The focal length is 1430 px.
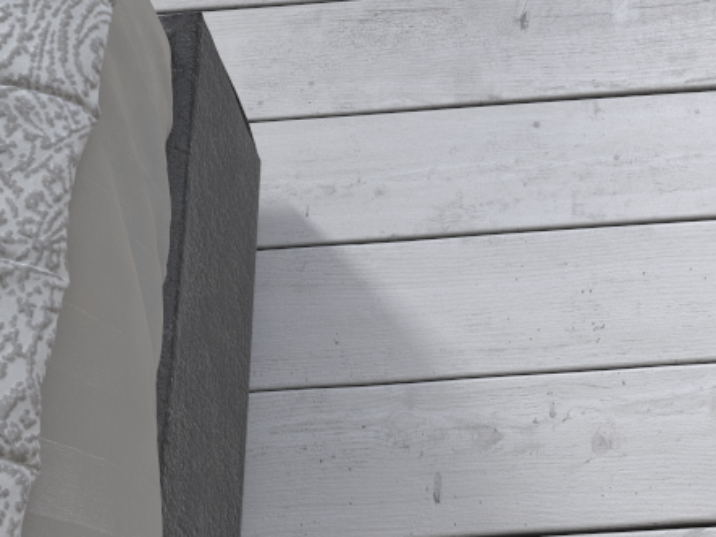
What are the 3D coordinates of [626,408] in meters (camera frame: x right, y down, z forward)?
(0.28, 0.15, 1.47)

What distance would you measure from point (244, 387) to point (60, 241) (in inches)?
19.3

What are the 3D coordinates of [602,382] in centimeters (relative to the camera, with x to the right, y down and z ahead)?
(26, 12, 149)

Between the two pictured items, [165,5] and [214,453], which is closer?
[214,453]

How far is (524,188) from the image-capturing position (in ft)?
5.30

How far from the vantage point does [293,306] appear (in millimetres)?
1591

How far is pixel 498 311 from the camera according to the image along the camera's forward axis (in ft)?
5.08

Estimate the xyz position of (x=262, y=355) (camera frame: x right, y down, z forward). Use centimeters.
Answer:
(-10, 9, 157)

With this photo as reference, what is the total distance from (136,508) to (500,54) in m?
0.86

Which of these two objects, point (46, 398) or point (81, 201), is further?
point (81, 201)

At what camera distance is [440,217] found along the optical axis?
5.30 feet

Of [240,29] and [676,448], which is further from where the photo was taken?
[240,29]

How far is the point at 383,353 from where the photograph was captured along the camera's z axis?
5.08 feet

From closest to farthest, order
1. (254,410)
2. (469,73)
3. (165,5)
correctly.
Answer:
1. (254,410)
2. (469,73)
3. (165,5)

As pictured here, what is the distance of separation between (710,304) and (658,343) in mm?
73

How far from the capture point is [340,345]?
1560mm

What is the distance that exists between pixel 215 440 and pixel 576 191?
0.51 metres

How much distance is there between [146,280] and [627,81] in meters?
0.74

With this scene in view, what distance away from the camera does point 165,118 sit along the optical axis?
1.30 m

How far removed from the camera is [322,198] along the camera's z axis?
1.65 m

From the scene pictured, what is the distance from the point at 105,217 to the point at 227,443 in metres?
0.37

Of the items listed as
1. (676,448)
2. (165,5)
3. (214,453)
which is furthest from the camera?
(165,5)

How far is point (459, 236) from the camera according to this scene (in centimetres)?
161
